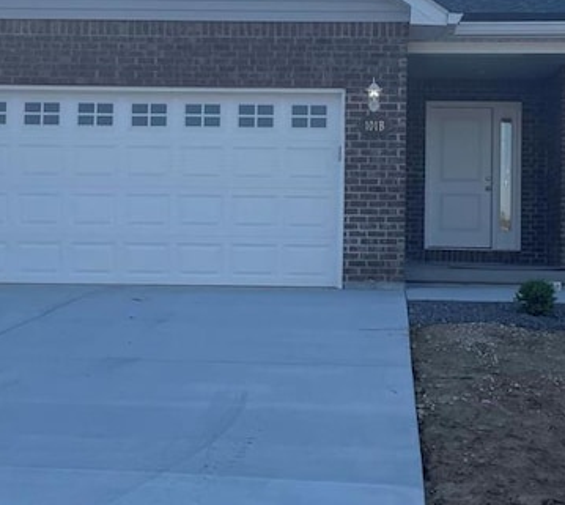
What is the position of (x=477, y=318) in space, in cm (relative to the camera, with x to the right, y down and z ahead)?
(182, 62, 714)

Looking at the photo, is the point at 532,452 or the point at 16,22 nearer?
the point at 532,452

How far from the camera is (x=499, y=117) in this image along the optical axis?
1119cm

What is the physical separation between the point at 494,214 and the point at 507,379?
643cm

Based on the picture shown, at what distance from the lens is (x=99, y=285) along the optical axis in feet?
30.1

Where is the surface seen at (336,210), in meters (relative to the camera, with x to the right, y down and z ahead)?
(0.62, -0.49, 8.86)

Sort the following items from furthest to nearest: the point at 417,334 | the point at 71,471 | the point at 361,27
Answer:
the point at 361,27, the point at 417,334, the point at 71,471

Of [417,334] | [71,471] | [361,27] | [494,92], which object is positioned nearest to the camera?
[71,471]

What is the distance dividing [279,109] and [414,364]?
4175 millimetres

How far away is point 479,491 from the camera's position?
3691 millimetres

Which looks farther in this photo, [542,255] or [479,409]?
[542,255]

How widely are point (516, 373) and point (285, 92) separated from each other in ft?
15.3

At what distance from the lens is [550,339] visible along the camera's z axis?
6386mm

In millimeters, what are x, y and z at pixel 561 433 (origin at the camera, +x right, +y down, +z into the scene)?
(1583, 1028, 4358)

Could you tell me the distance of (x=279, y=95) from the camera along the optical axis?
8910mm

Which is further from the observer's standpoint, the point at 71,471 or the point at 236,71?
the point at 236,71

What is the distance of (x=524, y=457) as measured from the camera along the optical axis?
404 cm

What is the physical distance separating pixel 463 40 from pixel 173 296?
14.9ft

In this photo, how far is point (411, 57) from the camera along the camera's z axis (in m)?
9.69

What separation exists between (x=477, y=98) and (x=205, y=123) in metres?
4.39

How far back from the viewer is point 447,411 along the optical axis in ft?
15.5

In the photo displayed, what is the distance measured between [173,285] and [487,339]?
406 cm

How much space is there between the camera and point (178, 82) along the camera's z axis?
8.90 meters
